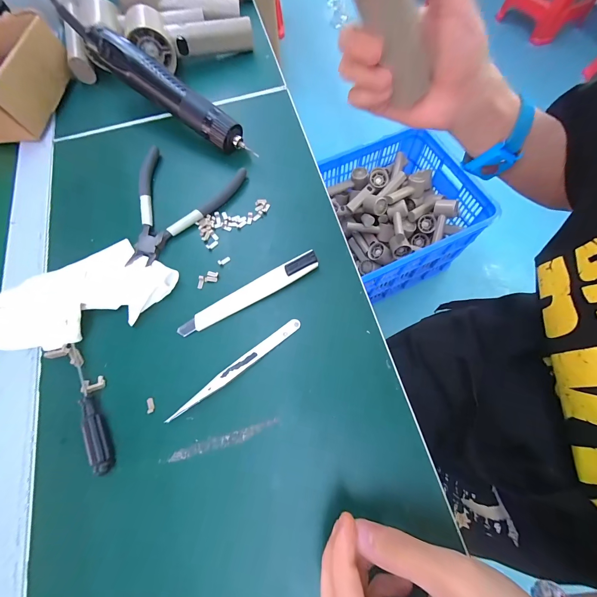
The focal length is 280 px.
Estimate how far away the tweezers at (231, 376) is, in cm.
24.0
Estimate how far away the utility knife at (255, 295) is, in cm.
26.2
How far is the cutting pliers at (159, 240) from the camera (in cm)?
29.8
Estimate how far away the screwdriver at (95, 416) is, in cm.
22.7
